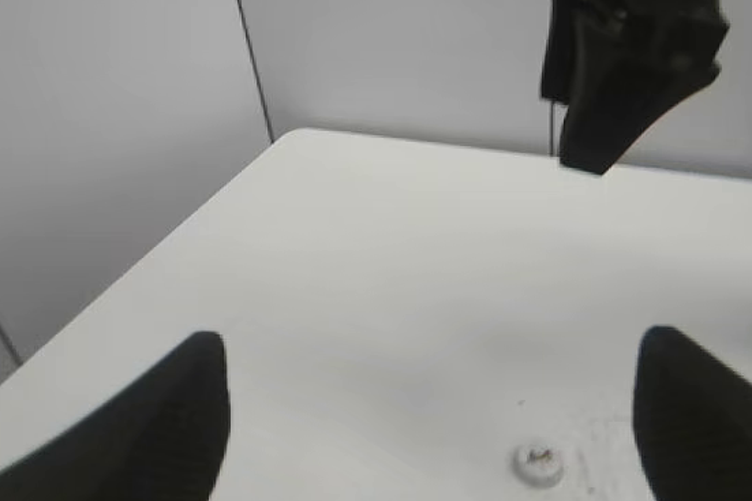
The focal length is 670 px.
the cap est. width: 3.3 centimetres
the cap range from camera: 43.9 centimetres
